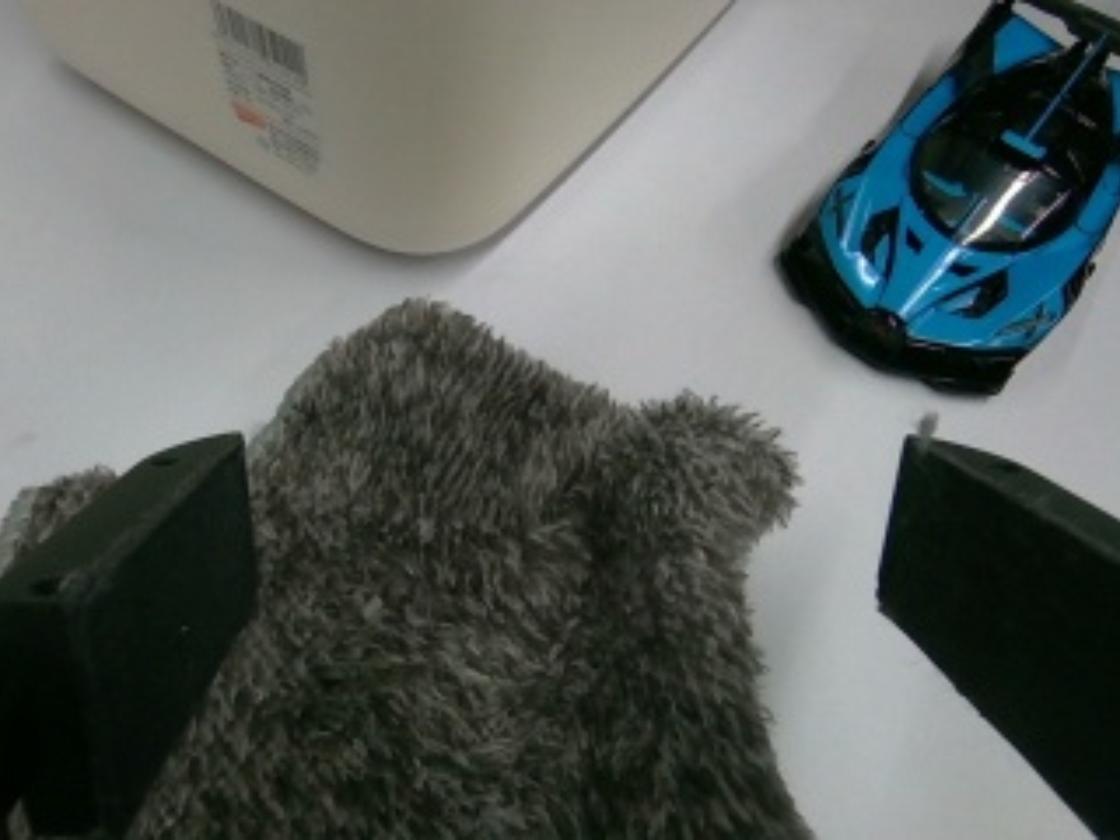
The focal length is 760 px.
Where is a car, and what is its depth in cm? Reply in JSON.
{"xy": [936, 260], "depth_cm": 19.6}
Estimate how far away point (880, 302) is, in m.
0.194
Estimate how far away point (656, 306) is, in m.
0.209
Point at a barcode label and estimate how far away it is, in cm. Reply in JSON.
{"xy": [281, 50], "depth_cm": 15.4}
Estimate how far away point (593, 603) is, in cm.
13.8
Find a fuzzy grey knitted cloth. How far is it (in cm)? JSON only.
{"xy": [481, 684], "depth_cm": 12.6}
